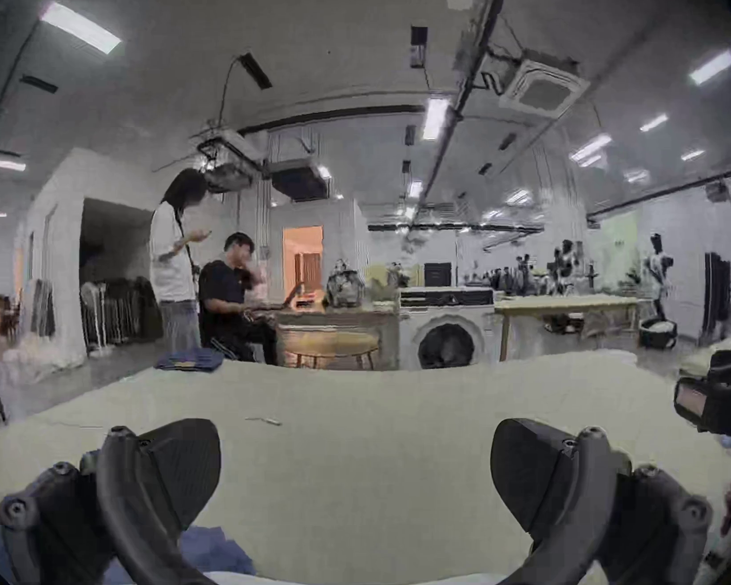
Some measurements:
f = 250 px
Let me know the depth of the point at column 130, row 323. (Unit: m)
3.23 metres

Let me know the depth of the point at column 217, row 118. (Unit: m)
3.83 metres

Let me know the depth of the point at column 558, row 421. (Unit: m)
0.46 metres

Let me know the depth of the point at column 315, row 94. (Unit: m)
3.71 metres

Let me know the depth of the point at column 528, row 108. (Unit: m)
2.45 metres

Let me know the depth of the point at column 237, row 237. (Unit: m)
1.64 metres

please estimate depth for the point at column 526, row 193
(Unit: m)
6.49 metres

